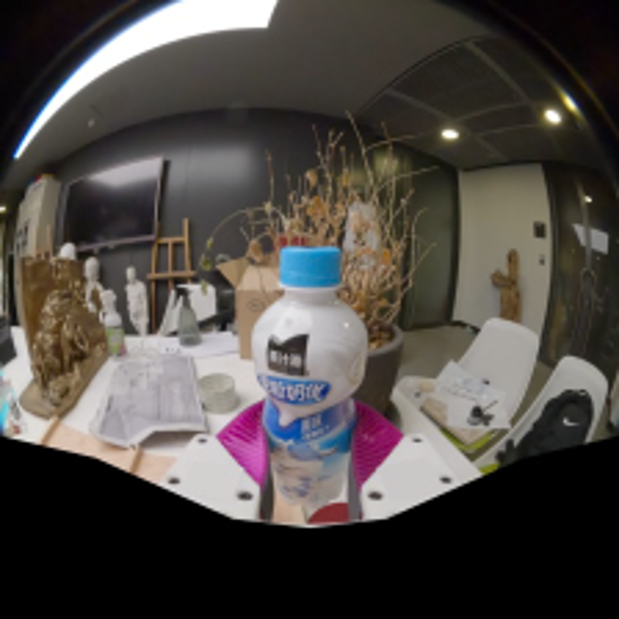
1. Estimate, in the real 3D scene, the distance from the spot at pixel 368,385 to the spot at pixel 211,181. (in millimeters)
Around 2448 millimeters.
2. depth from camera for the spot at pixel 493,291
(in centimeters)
Roughly 279.1 centimeters.
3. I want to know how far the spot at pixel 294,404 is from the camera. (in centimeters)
The spot at pixel 294,404 sits about 9.3 centimeters away.
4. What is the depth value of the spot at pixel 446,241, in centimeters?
319.2 centimeters.
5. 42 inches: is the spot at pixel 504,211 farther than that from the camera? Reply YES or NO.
YES.
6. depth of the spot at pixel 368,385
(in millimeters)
About 306 millimeters from the camera.
